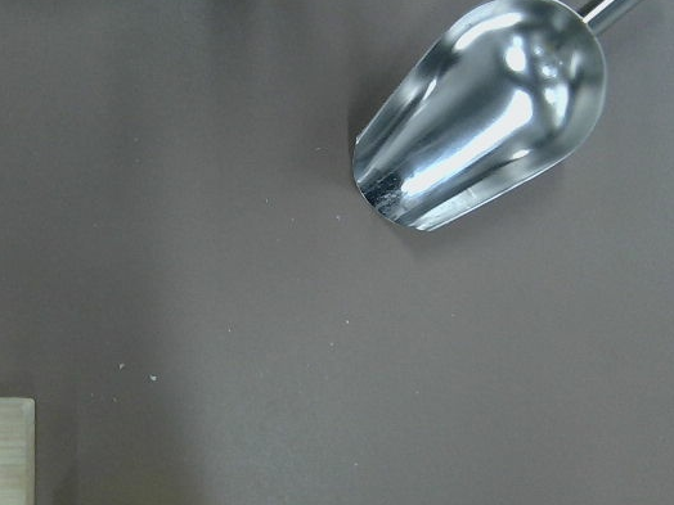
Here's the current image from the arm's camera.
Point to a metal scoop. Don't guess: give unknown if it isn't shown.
(481, 109)
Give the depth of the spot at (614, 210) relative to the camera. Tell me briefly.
Somewhere near 384mm.
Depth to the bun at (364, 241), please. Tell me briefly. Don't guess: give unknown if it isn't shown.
unknown
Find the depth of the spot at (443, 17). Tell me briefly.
It's about 361mm away.
